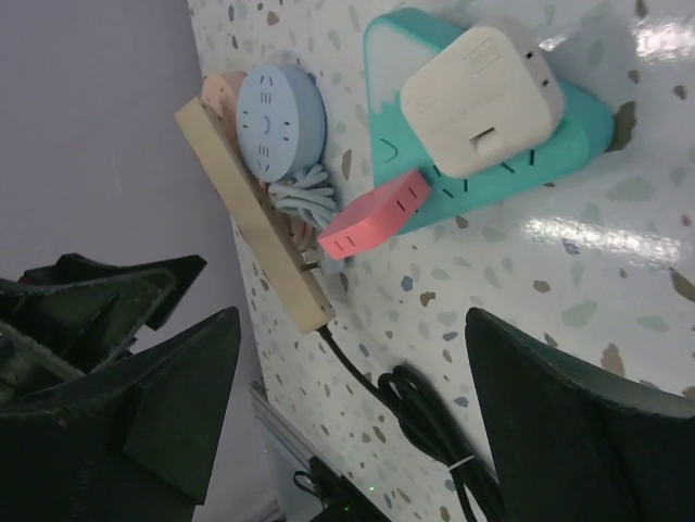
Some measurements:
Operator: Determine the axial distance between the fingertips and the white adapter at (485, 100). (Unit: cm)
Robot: 8.8
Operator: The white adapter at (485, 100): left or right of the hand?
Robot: right
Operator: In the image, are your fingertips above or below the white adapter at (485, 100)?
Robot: below
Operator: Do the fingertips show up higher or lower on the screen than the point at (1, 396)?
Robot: higher
